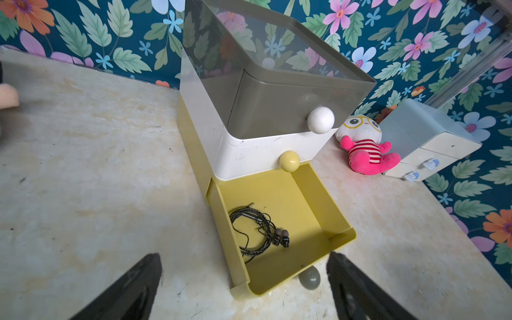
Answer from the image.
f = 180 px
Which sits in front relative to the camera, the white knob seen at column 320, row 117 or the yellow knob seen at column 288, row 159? The white knob is closest.
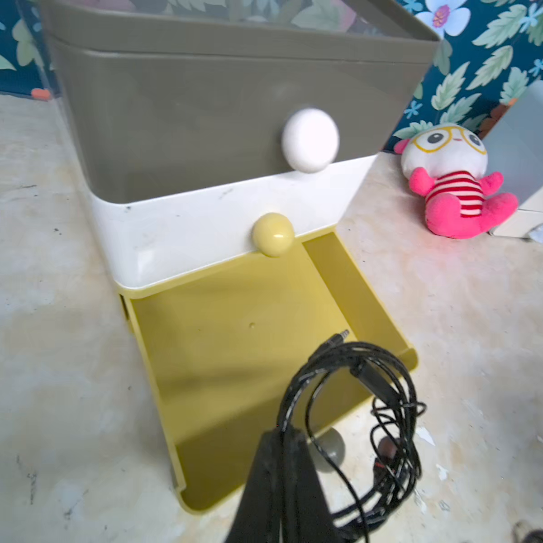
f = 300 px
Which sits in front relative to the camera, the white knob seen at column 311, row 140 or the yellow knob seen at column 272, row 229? The white knob is closest.
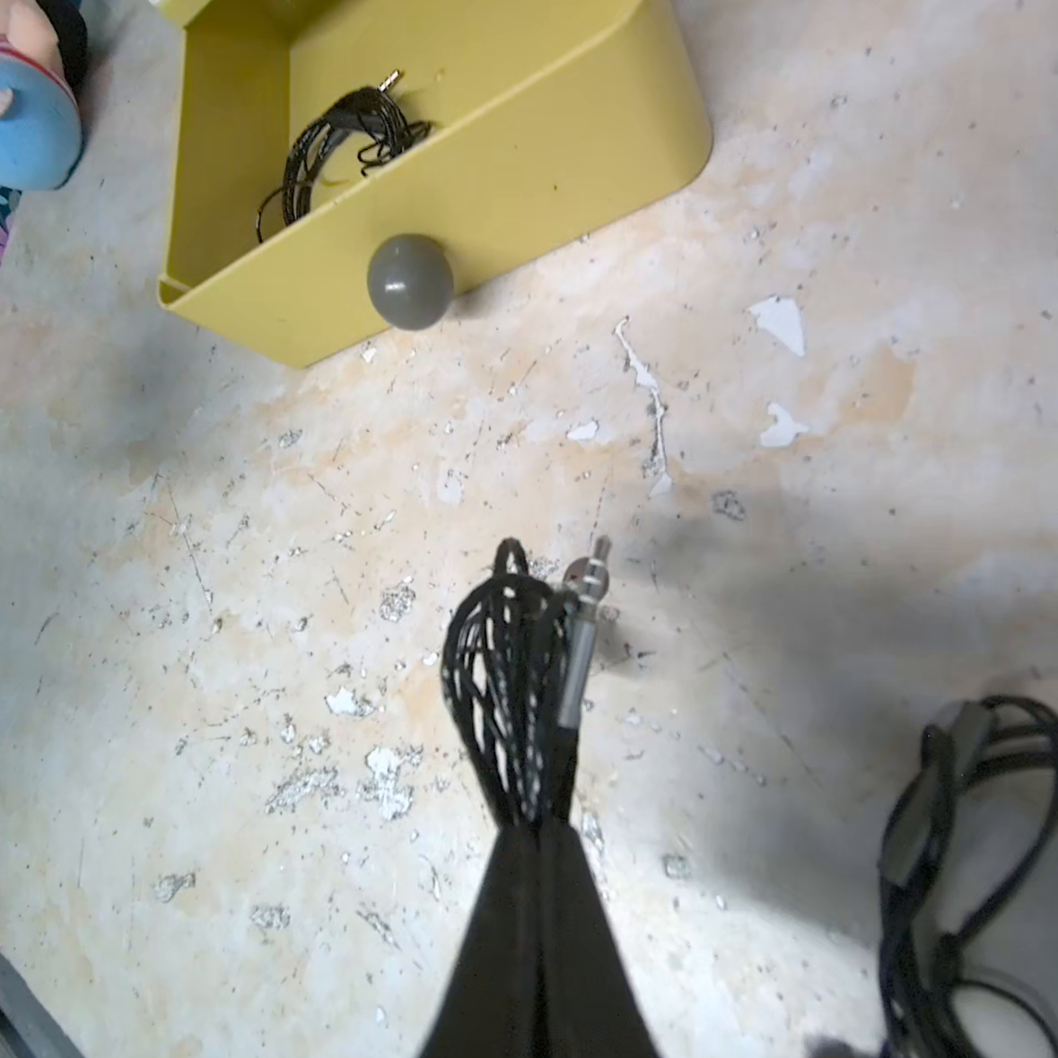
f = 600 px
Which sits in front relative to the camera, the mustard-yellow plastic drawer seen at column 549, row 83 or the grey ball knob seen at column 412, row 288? The mustard-yellow plastic drawer is closest.
